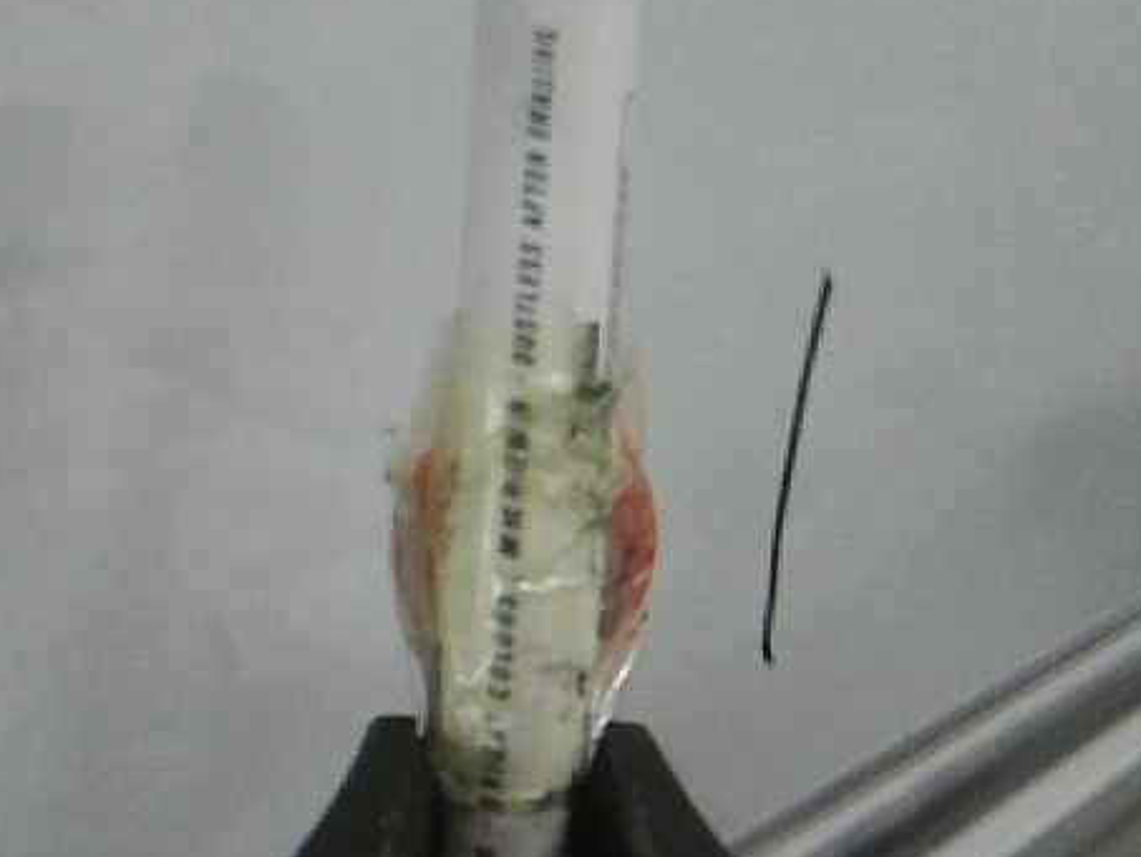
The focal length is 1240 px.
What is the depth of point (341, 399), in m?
0.161
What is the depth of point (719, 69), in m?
0.186
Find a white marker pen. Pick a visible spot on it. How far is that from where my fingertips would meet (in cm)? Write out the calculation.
Where the fingertips would meet: pixel (508, 812), depth ~ 11.6 cm
White marker pen: pixel (537, 384), depth ~ 11.0 cm
Ahead = object depth - fingertip depth = 11.0 - 11.6 = -0.6 cm
Right of the fingertips ~ 0.3 cm
Down from the fingertips ~ -4.0 cm
Straight-line distance = sqrt(ahead**2 + right**2 + down**2) = sqrt((-0.6)**2 + 0.3**2 + (-4.0)**2) = 4.1 cm
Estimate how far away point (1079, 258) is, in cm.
26.8
